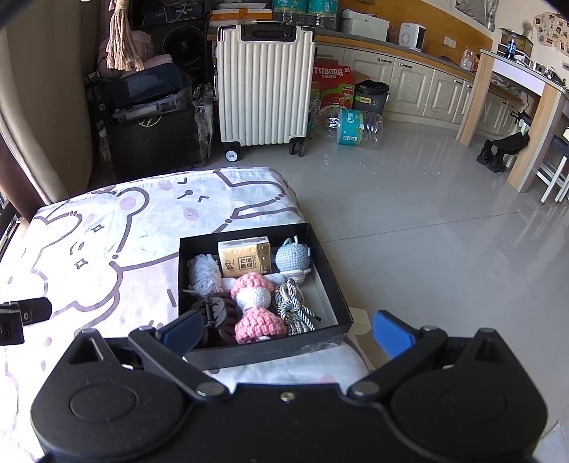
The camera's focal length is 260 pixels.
the white cartoon-bear cloth near x=107, y=249 depth value ... 42 cm.
the black open box near x=334, y=285 depth value ... 33 cm.
straight-line distance the white cartoon-bear cloth near x=107, y=249 to the black open box near x=334, y=285 ... 42 cm.
lens-to-cream suitcase near x=265, y=82 distance ... 82 cm.
camera depth of the tan tissue pack near x=245, y=258 ... 38 cm.
the dark hair clip near x=213, y=310 → the cream suitcase near x=265, y=82 length ... 84 cm.
estimated depth of the dark hair clip near x=213, y=310 ... 31 cm.
the grey crochet ball near x=292, y=256 z distance from camera ... 38 cm.
